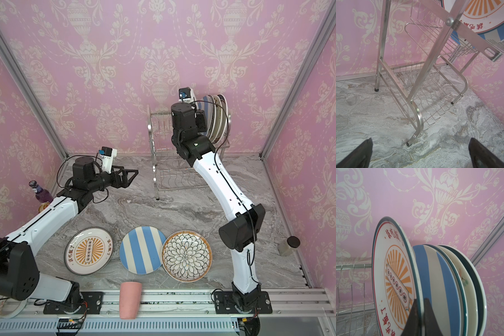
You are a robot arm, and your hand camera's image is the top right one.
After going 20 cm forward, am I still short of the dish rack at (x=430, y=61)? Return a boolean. False
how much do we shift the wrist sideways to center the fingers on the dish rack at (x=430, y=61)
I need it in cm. Right 1.9 cm
